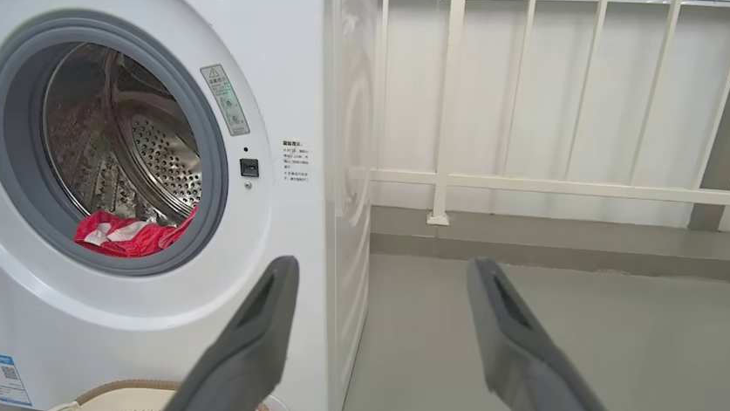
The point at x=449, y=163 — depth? 48.8 in.
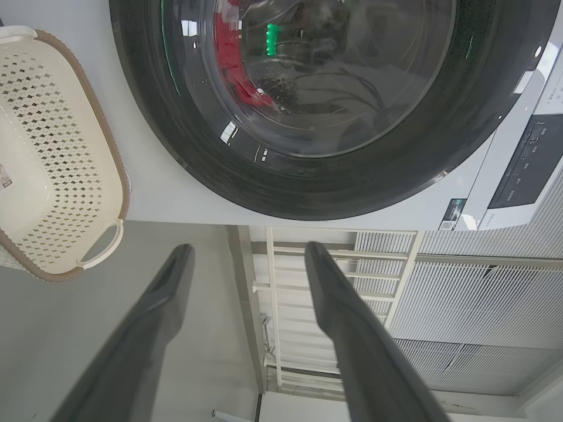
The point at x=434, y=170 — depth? 15.2 in.
